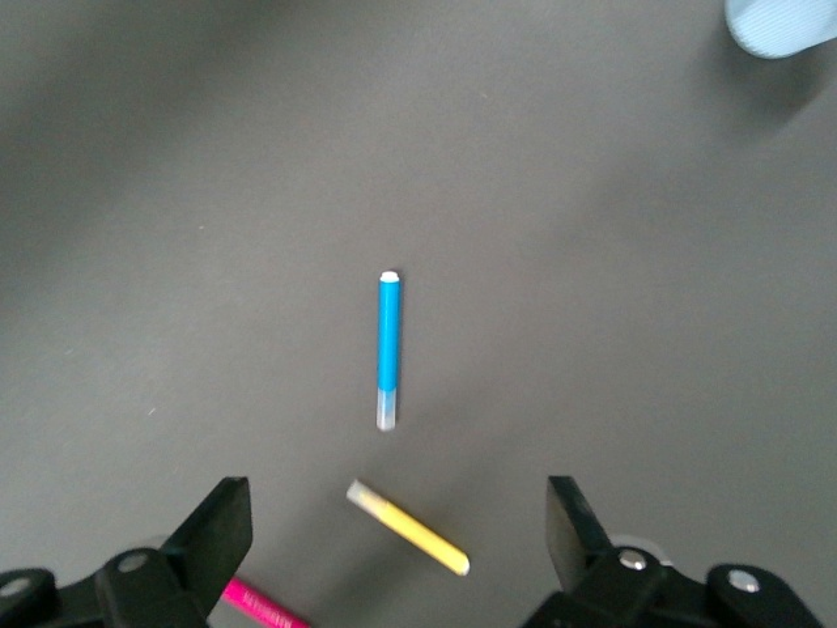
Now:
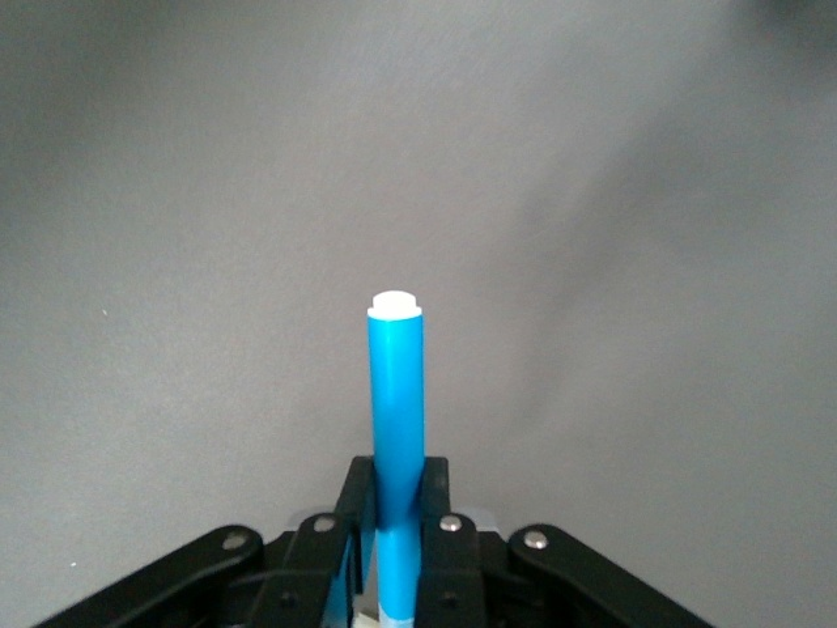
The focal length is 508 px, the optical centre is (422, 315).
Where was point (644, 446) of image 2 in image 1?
[587, 386]
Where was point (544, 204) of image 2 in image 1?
[538, 192]
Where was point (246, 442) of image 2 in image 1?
[291, 339]
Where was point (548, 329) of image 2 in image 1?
[528, 286]
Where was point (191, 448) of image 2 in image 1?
[250, 337]
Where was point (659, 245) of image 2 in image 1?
[620, 235]
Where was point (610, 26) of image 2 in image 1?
[606, 65]
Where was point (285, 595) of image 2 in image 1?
on the gripper
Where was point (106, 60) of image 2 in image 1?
[231, 40]
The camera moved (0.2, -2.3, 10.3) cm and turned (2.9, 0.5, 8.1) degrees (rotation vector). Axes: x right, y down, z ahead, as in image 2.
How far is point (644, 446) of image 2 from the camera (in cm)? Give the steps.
Same point in image 1: (587, 386)
Lens distortion: small
Without the rotation = (587, 386) rotated by (-2.9, -0.5, -8.1) degrees = (593, 388)
Disparity in y = 388 − 446 = -58 px
Pixels from centre = 388 − 315 = 73 px
Depth = (focal length × move down − pixels from centre × move ahead) / disparity = (508 × (-2.3) − 73 × 10.3) / (-58) = (-1168.4 − 751.9) / (-58) = -1920.3 / (-58) = 33.1 cm
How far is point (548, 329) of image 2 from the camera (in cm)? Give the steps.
Same point in image 1: (528, 286)
Lens distortion: small
Without the rotation = (528, 286) rotated by (-2.9, -0.5, -8.1) degrees = (520, 297)
Disparity in y = 297 − 329 = -32 px
Pixels from centre = 297 − 315 = -18 px
Depth = (focal length × move down − pixels from centre × move ahead) / disparity = (508 × (-2.3) − (-18) × 10.3) / (-32) = (-1168.4 − (-185.4)) / (-32) = -983 / (-32) = 30.7 cm
